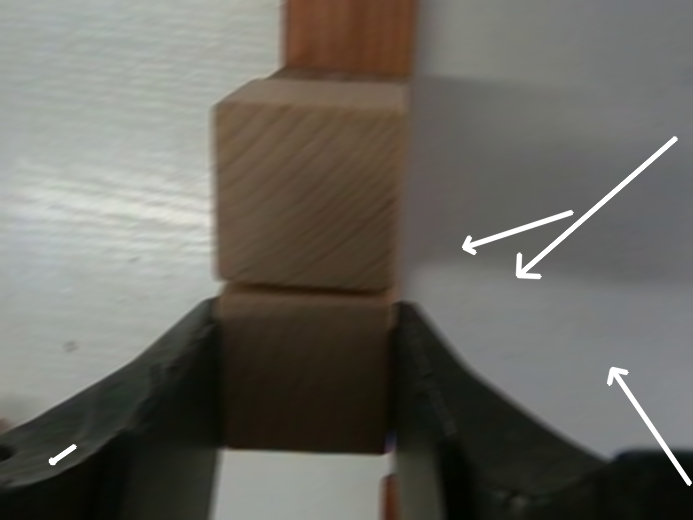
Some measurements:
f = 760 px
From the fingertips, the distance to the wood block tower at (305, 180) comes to 3.8 cm.
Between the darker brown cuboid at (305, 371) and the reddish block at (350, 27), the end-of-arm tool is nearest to the darker brown cuboid.
